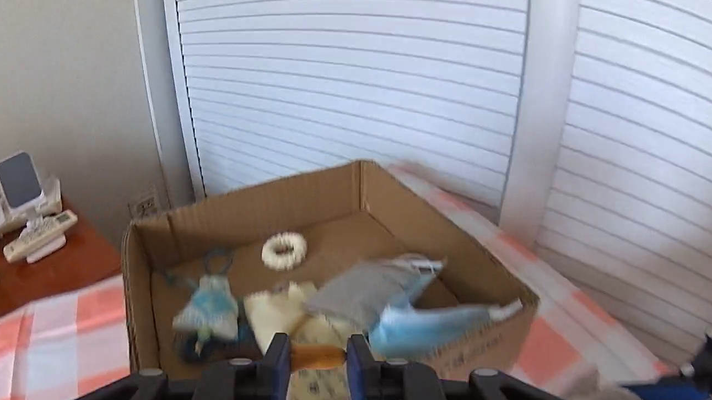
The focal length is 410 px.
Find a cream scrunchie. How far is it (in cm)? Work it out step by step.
Position in the image: (283, 252)
Opposite edges: (262, 251), (306, 251)
Size in the image = 306 - 262 = 44 px
Physical size: about 4.2 cm
Depth = focal length * physical size / size in the image = 410 * 4.2 / 44 = 39.1 cm
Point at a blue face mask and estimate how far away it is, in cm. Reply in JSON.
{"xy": [405, 332], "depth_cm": 25.2}
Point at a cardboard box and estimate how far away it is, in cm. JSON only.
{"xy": [353, 212], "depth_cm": 45.8}
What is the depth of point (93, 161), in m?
0.81
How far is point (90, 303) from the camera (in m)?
0.37
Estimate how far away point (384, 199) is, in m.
0.41
